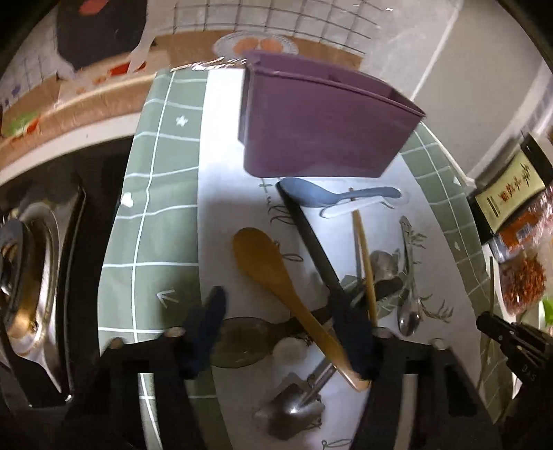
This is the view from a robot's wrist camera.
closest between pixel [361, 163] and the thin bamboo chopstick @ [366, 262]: The thin bamboo chopstick @ [366, 262]
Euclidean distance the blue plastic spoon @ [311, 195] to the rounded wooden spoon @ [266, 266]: 0.082 m
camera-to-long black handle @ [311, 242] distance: 0.177 m
